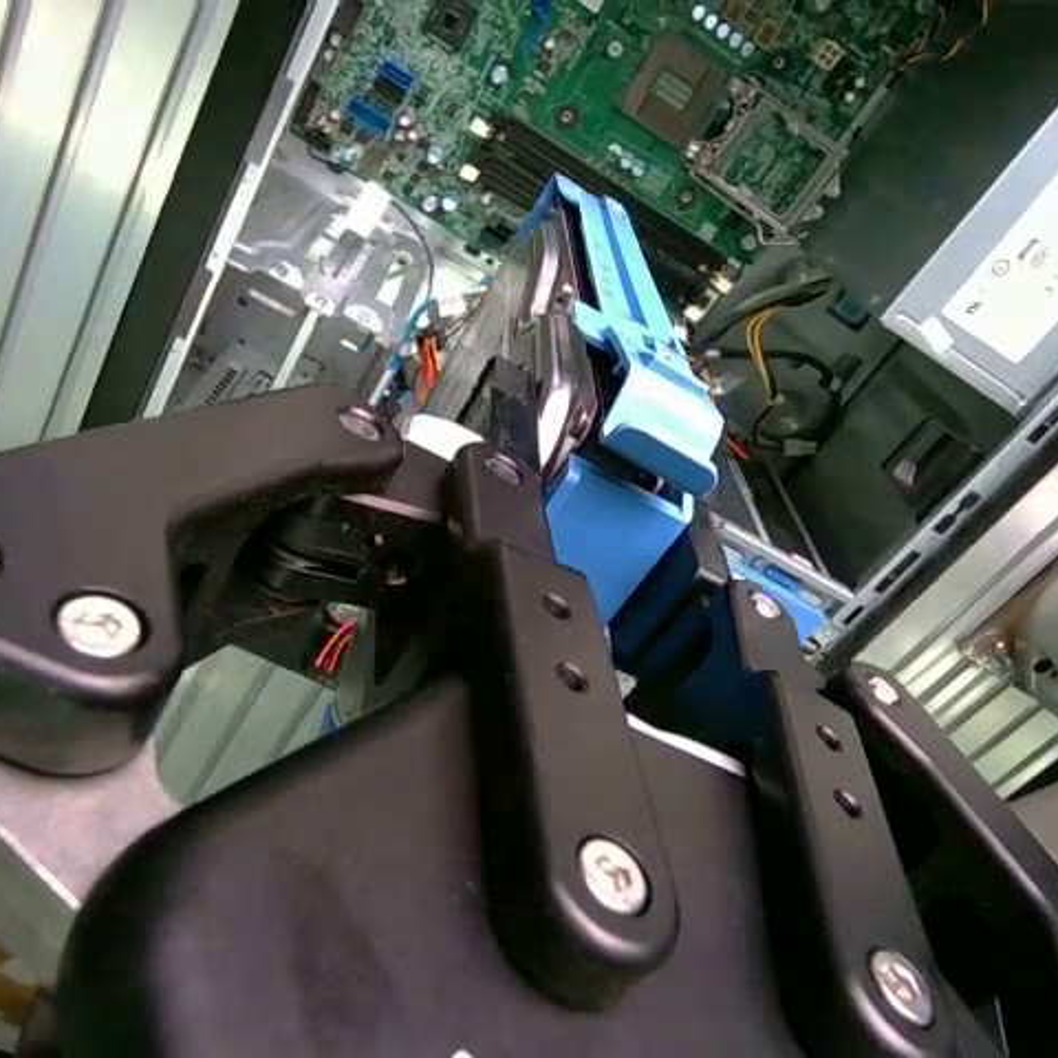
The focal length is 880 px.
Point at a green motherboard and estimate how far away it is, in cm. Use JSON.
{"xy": [715, 115], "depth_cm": 43.5}
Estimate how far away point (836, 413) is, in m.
0.526
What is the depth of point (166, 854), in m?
0.056
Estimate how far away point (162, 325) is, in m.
0.336
